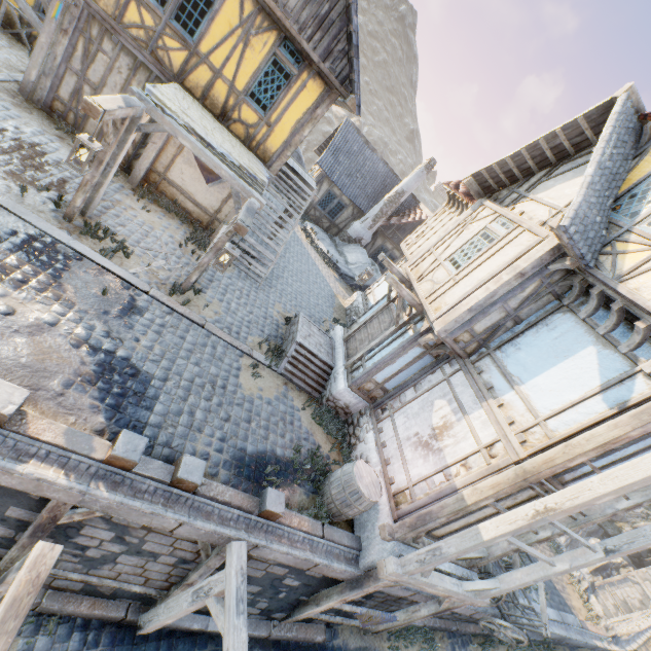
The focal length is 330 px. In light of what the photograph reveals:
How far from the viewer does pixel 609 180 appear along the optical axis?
6.59m

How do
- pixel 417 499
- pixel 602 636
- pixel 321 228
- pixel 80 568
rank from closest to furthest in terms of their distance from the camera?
pixel 80 568, pixel 417 499, pixel 602 636, pixel 321 228

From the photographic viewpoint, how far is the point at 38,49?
824 centimetres

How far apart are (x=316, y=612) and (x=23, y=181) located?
11.3 m

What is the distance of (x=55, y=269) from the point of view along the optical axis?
6202 mm

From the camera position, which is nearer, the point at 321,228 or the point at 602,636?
the point at 602,636

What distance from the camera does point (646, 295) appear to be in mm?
5408

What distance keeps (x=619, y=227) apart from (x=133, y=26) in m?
11.9

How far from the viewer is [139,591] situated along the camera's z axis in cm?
604

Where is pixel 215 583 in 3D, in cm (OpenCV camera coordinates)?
(-172, 403, 515)

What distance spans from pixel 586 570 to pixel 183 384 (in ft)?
126

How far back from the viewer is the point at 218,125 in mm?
8745

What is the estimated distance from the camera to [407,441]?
8033 millimetres

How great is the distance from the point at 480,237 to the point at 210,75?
8.34 metres

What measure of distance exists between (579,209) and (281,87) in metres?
7.86

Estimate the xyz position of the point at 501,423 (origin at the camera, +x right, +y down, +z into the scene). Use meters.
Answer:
(3.51, 1.95, 6.56)

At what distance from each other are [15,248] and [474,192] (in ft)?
37.0

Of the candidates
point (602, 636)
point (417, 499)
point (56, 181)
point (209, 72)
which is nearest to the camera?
point (417, 499)

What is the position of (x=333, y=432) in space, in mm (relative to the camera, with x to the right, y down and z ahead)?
(228, 2941, 9060)

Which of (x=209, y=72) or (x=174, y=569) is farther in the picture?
(x=209, y=72)

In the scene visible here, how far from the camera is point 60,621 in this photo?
227 inches

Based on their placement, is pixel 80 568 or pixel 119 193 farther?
pixel 119 193

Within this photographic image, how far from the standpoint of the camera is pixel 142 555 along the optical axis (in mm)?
5665
